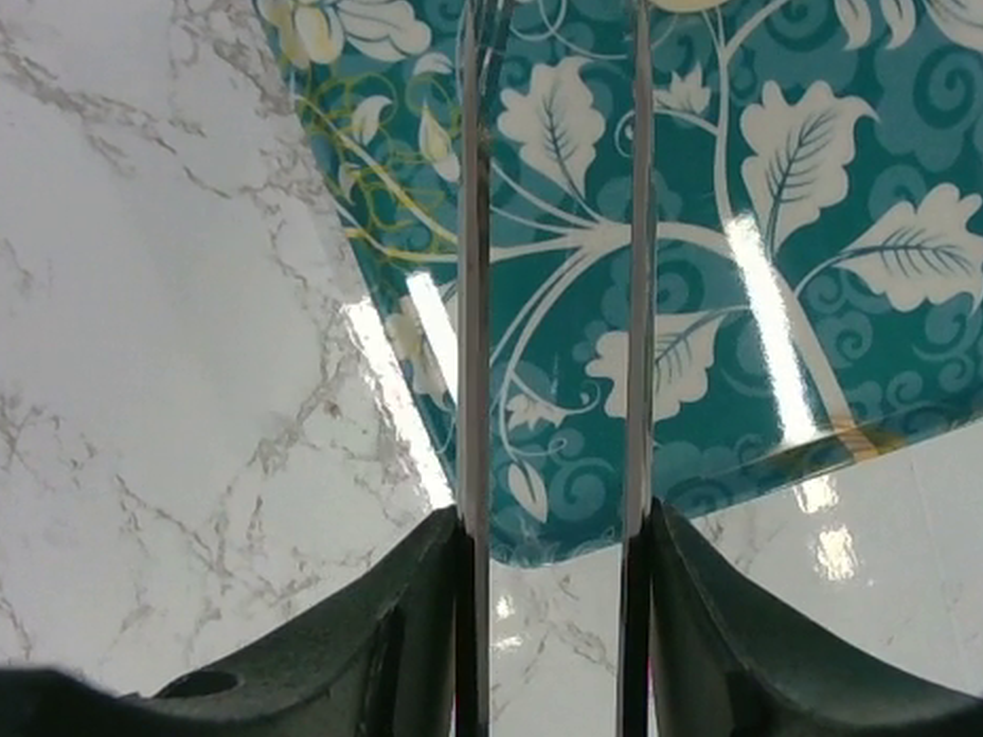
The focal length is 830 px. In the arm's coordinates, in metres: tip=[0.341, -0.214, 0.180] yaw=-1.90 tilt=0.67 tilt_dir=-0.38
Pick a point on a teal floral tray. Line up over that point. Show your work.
Teal floral tray: pixel (909, 240)
Where the gripper would land: (540, 383)
Offset right in the picture ≈ 0.133 m
Offset up in the picture ≈ 0.051 m
Picture right, in the arm's axes = (cos(yaw), sin(yaw)) = (cos(-1.90), sin(-1.90)) = (-0.323, -0.946)
Picture up, in the arm's axes = (-sin(yaw), cos(yaw)) = (0.946, -0.323)
Move = offset right × picture right + offset up × picture up = 0.133 × (-0.323, -0.946) + 0.051 × (0.946, -0.323) = (0.005, -0.142) m
Goal = tip + move = (0.341, -0.214) + (0.005, -0.142) = (0.346, -0.356) m
Length of the move = √(0.005² + (-0.142)²) = 0.142 m
Lined up before moving (within 0.02 m)? 0.142 ≥ 0.02, so no
